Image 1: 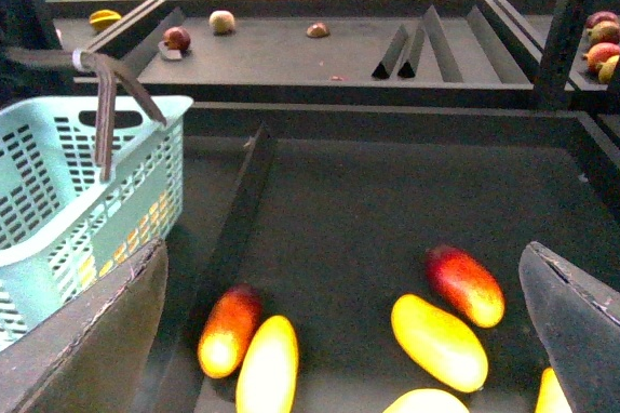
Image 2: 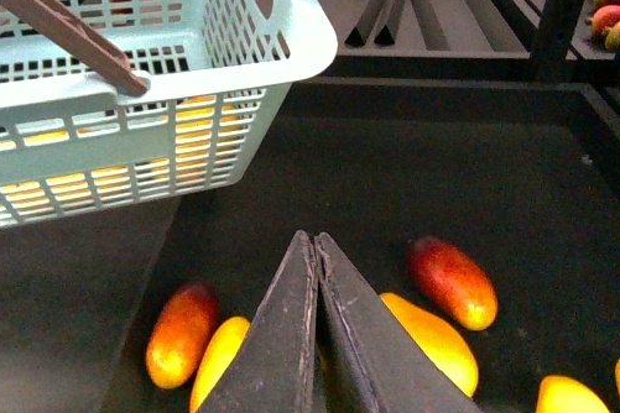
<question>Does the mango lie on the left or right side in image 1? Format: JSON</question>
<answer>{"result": "right"}</answer>
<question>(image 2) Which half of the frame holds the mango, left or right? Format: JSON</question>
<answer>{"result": "left"}</answer>
